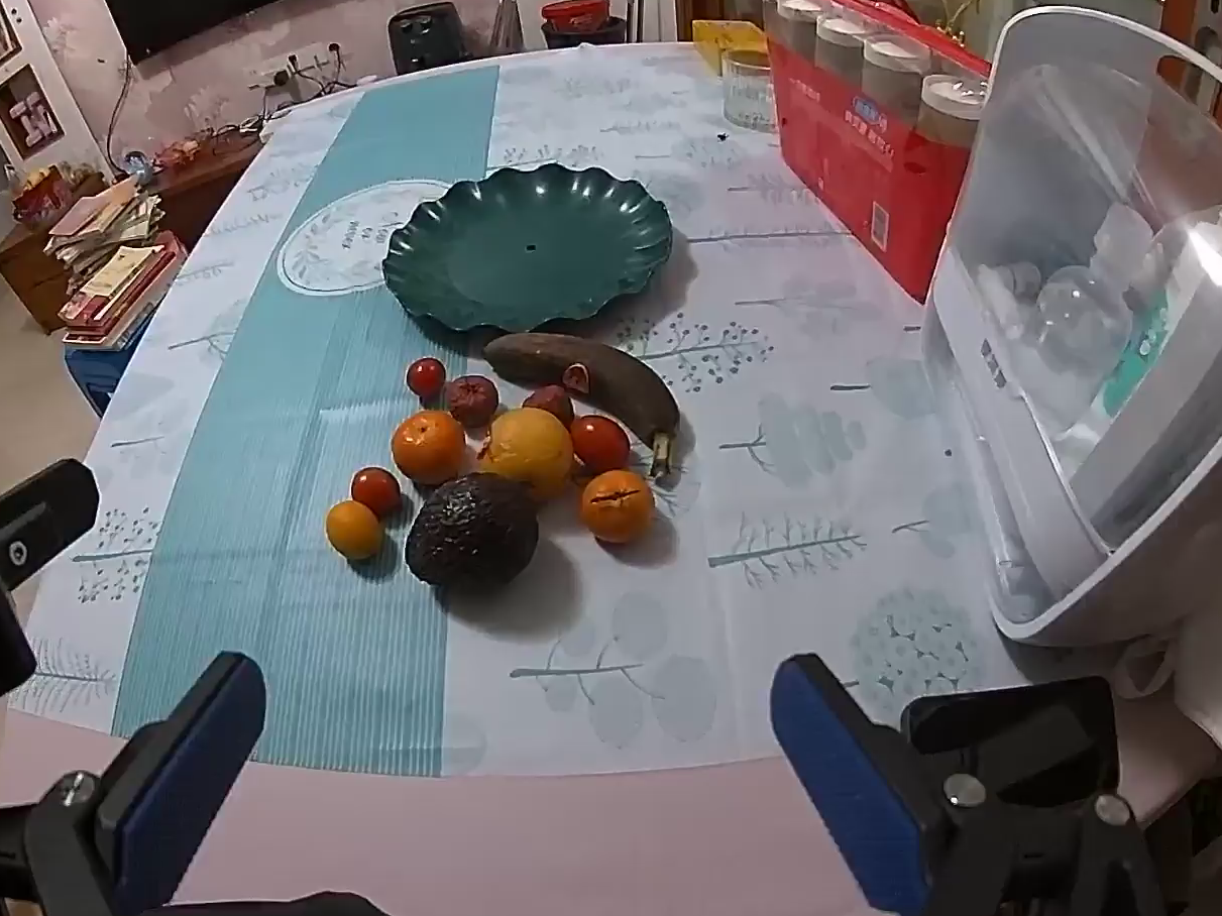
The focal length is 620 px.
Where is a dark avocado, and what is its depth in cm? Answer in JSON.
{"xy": [473, 534], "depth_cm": 30.2}
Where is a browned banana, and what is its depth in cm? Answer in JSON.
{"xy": [591, 370], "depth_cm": 38.1}
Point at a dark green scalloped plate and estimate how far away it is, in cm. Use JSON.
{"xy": [513, 251], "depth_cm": 50.5}
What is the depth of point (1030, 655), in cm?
25.4
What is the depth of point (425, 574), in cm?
32.0
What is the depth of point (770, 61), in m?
0.460
